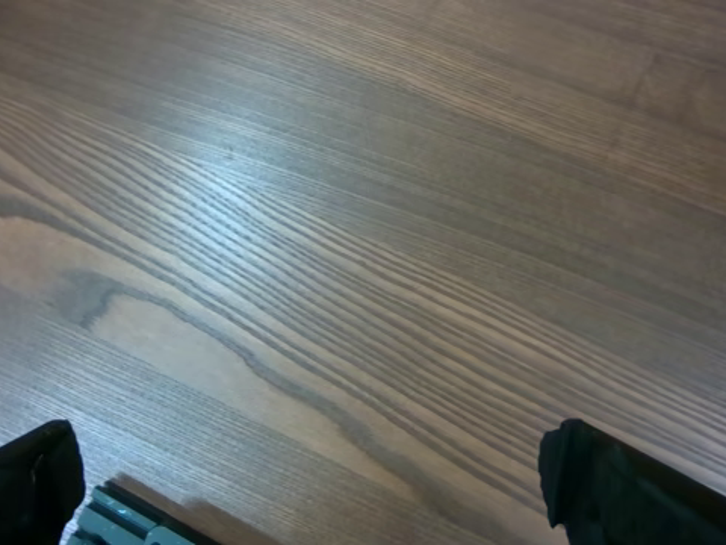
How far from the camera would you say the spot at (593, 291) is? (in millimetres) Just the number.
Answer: 356
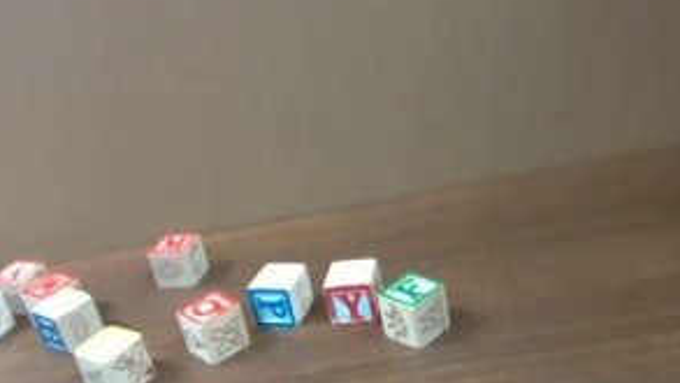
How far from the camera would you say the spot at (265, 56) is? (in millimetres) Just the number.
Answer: 586
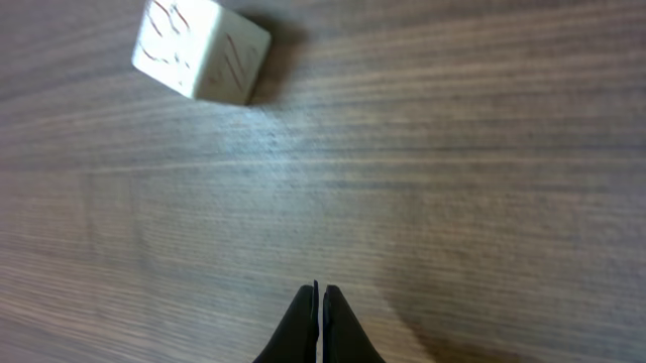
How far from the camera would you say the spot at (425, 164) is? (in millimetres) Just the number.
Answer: 109
